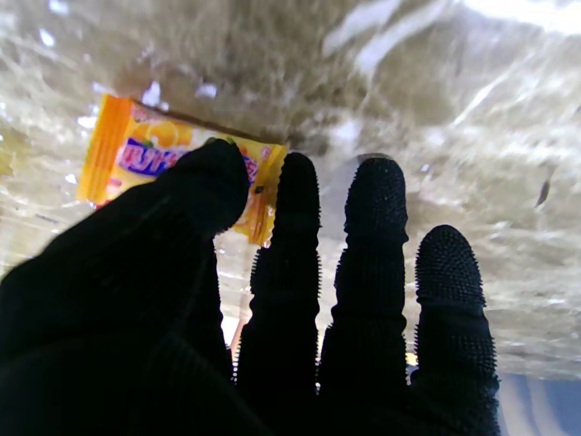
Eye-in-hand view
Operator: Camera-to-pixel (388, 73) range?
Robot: About 89 millimetres.
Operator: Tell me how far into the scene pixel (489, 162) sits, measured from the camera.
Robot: About 113 millimetres.
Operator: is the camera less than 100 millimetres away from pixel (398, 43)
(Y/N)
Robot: Y.
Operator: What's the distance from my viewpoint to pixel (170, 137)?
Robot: About 111 millimetres.
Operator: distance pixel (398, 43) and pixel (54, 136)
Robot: About 133 millimetres.
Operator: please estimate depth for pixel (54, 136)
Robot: About 130 millimetres.
